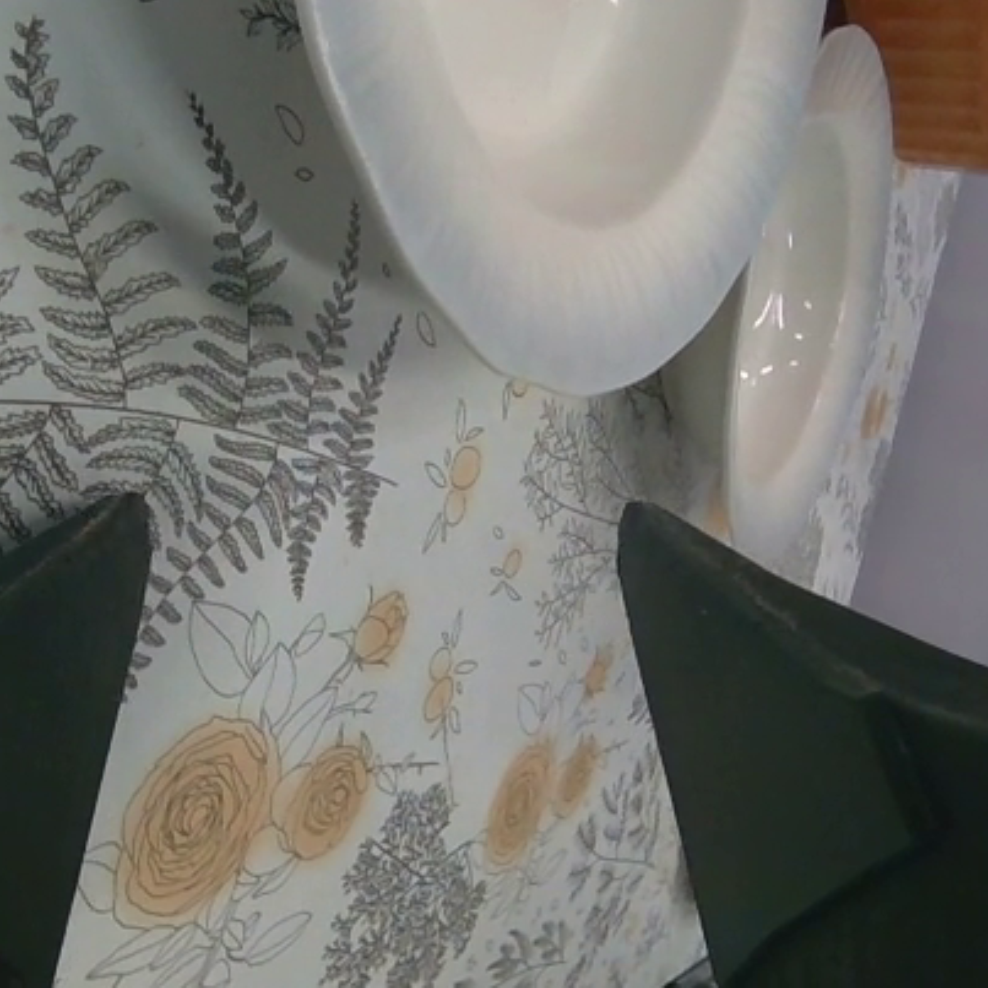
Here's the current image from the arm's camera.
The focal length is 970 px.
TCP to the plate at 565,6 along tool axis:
5.3 in
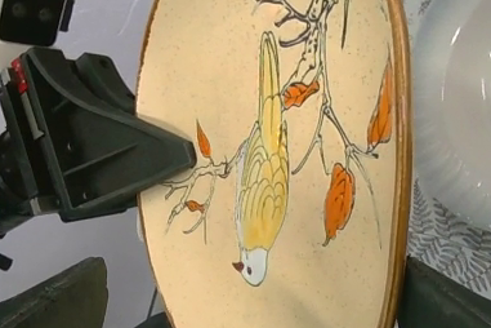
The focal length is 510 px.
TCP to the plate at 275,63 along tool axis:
3.1 in
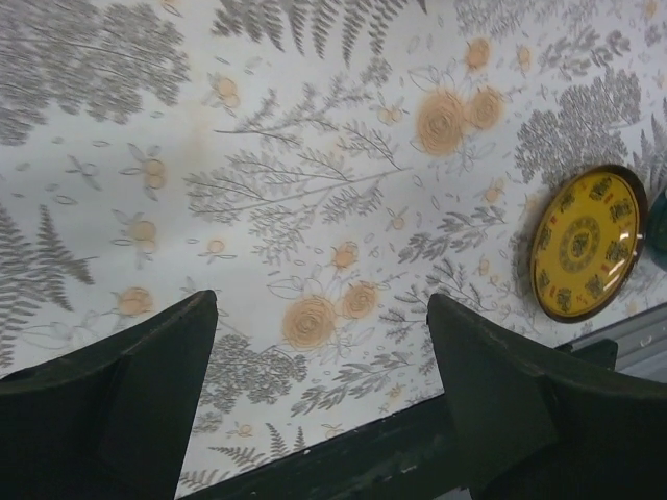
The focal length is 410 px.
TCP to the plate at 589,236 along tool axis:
7.1 in
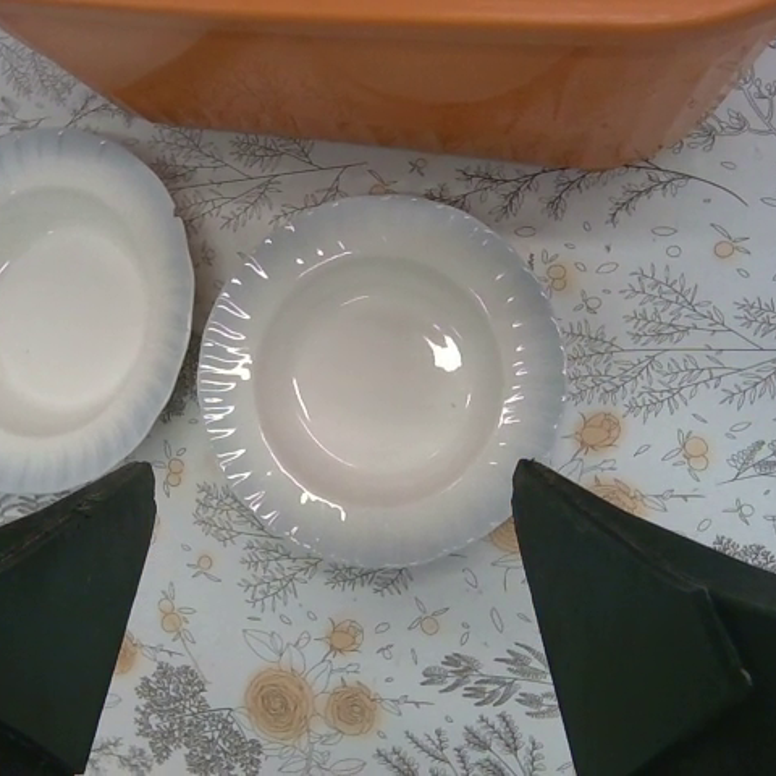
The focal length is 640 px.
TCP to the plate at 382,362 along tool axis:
5.8 in
